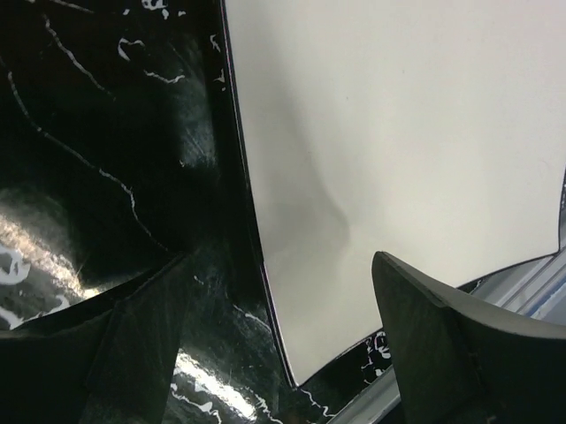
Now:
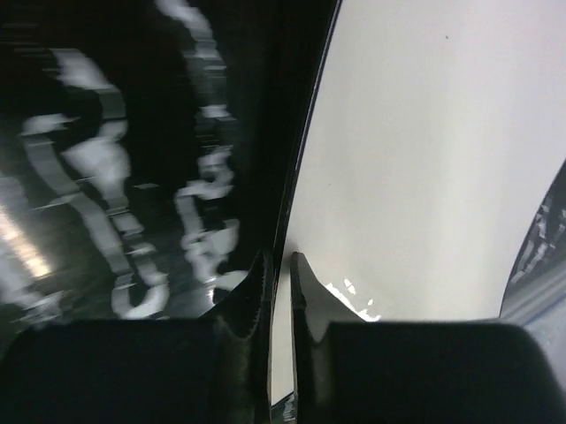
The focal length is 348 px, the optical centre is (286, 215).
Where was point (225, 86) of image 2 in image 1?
out of view
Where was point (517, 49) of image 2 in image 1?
out of view
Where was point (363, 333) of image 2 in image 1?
on the gripper
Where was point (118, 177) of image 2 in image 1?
out of view
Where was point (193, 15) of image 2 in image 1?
out of view
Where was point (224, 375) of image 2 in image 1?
on the gripper
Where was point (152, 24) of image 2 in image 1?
out of view
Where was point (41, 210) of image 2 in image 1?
out of view
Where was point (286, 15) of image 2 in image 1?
out of view
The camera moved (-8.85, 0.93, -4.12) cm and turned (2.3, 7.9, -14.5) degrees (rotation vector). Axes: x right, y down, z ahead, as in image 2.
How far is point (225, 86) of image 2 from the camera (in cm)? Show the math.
In image 1: out of view, so can't triangulate
Depth ≈ 13.1 cm
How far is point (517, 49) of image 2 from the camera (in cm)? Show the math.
In image 1: out of view, so can't triangulate
Depth ≈ 20.3 cm
